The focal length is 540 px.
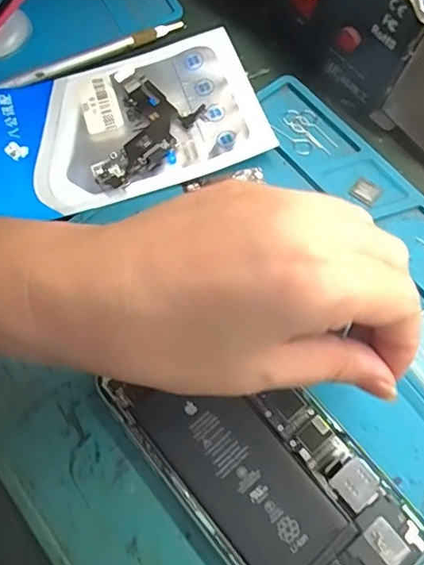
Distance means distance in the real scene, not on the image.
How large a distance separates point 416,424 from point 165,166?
0.18m

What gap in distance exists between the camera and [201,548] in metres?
0.23

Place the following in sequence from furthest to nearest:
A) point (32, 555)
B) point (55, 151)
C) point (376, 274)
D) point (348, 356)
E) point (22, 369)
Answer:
point (55, 151) > point (22, 369) > point (32, 555) > point (348, 356) > point (376, 274)

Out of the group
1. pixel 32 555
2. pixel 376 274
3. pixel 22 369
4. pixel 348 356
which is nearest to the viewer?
pixel 376 274

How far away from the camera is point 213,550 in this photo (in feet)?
0.76

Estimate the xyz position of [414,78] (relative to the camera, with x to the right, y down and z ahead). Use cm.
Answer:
(10.2, -10.4, 26.8)

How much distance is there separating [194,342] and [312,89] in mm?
210

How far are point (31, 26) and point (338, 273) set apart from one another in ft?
0.81

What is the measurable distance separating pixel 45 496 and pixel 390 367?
153mm

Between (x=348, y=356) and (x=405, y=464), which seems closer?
(x=348, y=356)

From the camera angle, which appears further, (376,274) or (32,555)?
(32,555)

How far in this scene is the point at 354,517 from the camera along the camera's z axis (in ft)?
0.77

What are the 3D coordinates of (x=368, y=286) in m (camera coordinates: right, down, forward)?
(0.048, 0.001, 0.169)

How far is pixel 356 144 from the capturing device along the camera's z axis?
0.30 meters

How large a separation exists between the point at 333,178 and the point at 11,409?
0.653ft

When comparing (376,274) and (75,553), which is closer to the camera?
(376,274)

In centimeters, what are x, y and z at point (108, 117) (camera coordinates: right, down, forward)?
(-5.8, -9.2, 29.2)

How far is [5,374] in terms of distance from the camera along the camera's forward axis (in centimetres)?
25.6

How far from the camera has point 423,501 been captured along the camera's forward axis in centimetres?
24.3

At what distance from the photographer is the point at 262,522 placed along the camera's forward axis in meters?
0.23

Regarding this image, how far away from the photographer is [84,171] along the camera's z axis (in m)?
0.28

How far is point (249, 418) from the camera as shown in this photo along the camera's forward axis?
245 millimetres

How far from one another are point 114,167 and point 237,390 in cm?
14.5
